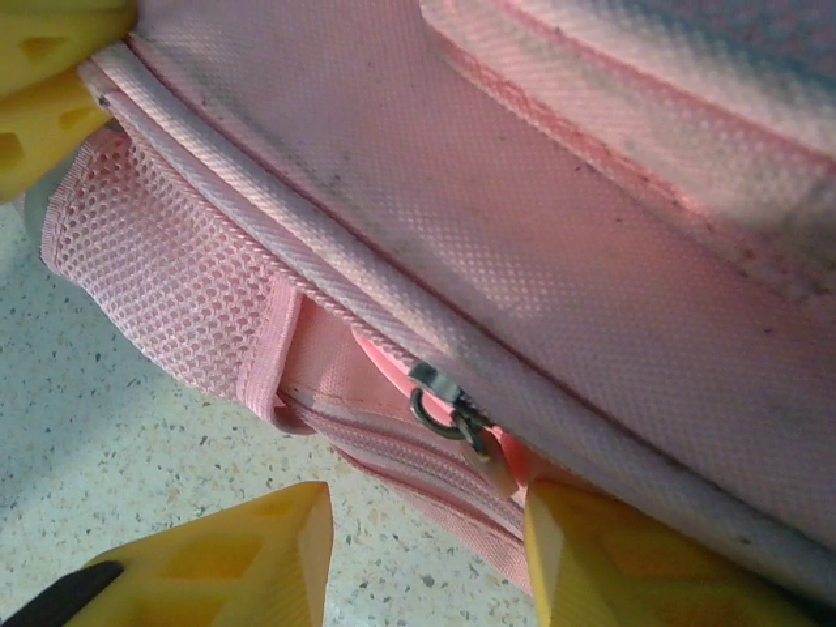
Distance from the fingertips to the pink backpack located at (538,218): 5.5 centimeters.
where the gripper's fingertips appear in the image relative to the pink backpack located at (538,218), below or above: Below.
